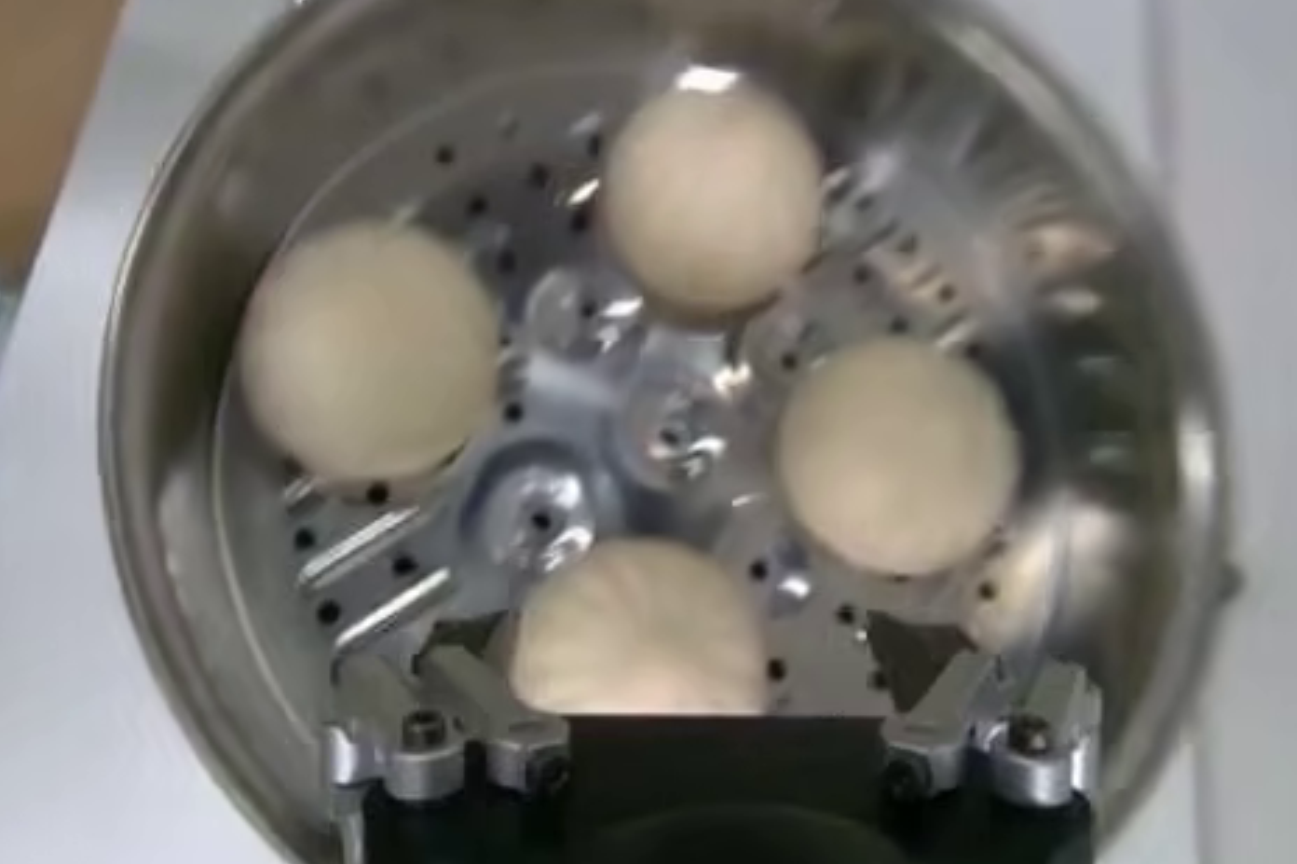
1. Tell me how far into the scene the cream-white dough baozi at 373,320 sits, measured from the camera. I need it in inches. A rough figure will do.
9 inches
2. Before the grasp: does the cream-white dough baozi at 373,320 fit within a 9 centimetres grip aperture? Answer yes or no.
Yes
